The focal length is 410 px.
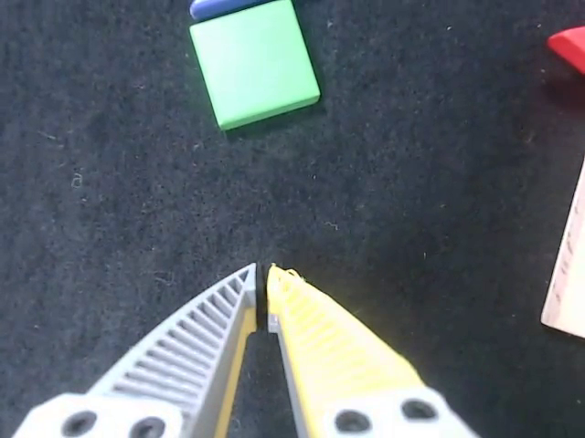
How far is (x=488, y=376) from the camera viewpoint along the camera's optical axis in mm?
150

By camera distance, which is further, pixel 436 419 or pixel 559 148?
pixel 559 148

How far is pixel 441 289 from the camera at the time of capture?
153mm

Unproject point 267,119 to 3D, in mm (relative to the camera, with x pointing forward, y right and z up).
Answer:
(159, -9, 38)

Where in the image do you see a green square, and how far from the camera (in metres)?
(254, 62), 0.150 metres

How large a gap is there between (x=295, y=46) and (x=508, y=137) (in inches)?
3.40

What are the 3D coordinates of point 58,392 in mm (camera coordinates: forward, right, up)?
(156, -88, -66)

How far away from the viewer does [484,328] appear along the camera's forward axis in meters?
0.15

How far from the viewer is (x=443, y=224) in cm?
15.5

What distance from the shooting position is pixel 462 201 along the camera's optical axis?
15.5cm

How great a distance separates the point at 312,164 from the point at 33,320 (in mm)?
122

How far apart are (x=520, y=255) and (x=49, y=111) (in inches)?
7.43

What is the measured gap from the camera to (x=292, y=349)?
100 millimetres

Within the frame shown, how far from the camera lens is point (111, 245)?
0.16 metres

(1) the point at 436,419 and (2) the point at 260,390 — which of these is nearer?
(1) the point at 436,419

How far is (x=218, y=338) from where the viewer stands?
4.05 inches

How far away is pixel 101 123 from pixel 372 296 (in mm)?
124
